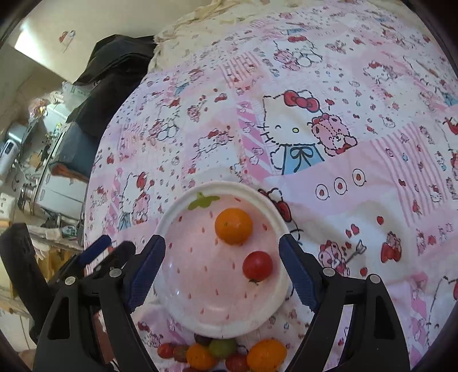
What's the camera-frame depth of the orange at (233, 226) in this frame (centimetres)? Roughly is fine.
I'd say 19 centimetres.
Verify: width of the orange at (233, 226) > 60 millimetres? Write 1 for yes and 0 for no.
0
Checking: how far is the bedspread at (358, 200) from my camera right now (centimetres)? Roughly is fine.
It's roughly 13 centimetres from the lens.
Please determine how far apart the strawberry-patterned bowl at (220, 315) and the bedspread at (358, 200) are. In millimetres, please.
Around 204 millimetres, point to point.
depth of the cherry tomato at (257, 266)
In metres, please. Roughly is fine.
0.17 metres.
